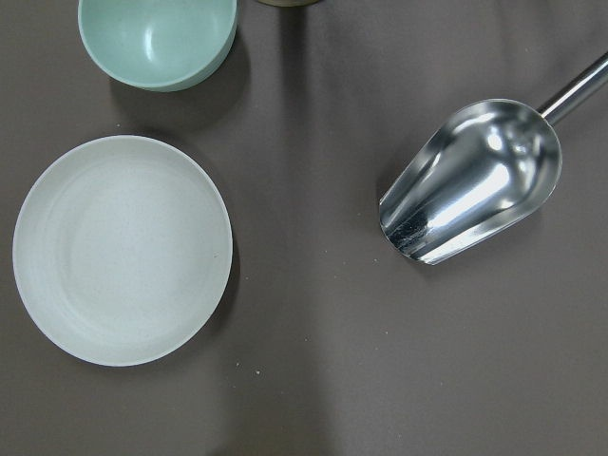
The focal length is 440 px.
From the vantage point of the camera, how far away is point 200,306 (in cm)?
39.2

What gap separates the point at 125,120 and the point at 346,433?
0.349m

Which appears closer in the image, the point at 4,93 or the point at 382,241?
the point at 382,241

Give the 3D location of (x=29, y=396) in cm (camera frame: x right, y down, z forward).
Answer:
(-25.7, 15.9, 40.9)

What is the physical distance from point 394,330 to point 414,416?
0.074 metres

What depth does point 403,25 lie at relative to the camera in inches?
15.59

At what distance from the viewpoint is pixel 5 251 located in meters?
0.421

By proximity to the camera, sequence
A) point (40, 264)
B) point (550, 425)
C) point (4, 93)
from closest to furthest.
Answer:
point (550, 425) → point (40, 264) → point (4, 93)

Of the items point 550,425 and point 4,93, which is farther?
point 4,93

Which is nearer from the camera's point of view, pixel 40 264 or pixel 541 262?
pixel 541 262

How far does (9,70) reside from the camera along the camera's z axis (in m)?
0.430

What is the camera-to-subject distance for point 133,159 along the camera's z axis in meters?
0.406

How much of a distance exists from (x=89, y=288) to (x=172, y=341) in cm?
9.6

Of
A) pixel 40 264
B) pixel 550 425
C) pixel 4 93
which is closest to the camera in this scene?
pixel 550 425

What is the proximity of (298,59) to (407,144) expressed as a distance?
4.98 inches

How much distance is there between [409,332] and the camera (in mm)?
379

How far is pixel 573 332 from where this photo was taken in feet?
1.204

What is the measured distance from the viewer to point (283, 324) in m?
0.390

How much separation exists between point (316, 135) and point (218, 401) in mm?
254

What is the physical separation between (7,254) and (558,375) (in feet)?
1.674

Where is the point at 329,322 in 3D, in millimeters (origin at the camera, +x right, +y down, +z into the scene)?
(21, 84, 386)

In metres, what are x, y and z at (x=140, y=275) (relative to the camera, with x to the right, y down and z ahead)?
(-0.152, 0.045, 0.404)

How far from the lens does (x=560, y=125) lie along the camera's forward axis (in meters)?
0.378
